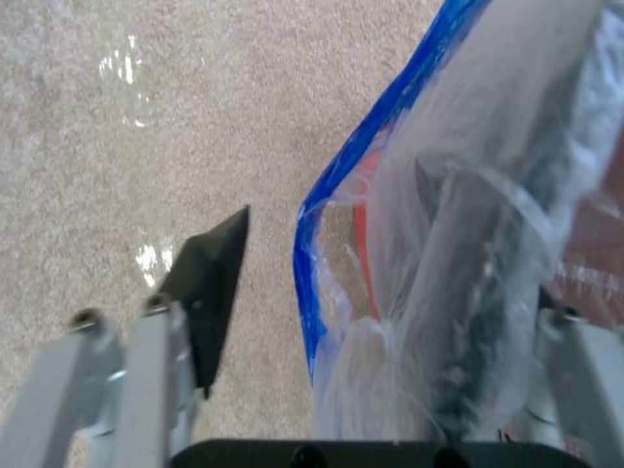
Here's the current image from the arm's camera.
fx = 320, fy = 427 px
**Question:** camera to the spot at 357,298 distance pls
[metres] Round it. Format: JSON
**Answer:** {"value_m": 0.33}

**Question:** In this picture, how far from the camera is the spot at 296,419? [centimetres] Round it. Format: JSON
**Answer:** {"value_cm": 34}

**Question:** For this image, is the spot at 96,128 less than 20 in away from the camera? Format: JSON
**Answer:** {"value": true}

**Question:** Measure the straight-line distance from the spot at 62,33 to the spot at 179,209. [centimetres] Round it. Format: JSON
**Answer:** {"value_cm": 15}

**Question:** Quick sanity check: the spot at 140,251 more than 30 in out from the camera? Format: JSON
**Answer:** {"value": false}

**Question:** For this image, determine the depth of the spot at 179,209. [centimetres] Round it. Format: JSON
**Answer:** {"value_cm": 31}

